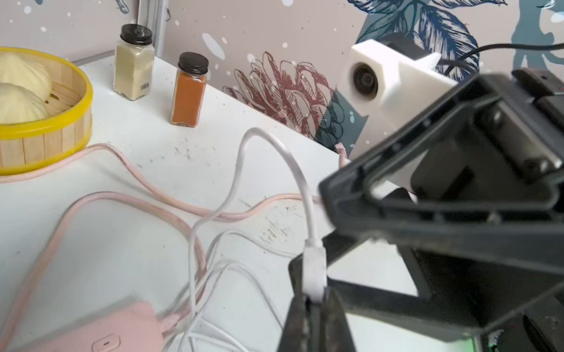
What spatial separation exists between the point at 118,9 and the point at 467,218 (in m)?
0.755

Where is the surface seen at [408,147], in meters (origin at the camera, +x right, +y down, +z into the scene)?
(0.042, -0.009, 0.103)

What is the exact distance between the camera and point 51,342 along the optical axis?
272mm

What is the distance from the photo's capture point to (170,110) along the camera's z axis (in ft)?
1.819

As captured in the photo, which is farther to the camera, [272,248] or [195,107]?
[195,107]

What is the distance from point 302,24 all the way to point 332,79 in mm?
118

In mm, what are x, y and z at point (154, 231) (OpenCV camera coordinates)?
(-143, 56, 391)

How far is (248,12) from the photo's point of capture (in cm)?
62.1

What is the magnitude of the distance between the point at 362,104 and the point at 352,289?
98 mm

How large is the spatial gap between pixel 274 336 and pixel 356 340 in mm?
94

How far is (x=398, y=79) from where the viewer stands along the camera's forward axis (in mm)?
163

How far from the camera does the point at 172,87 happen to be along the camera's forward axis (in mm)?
606

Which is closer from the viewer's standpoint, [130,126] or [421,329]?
[421,329]

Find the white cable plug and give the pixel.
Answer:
(313, 268)

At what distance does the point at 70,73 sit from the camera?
1.457 ft

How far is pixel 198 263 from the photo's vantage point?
0.382 m

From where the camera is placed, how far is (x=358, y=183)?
0.319 feet

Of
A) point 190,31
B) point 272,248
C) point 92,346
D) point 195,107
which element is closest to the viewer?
point 92,346
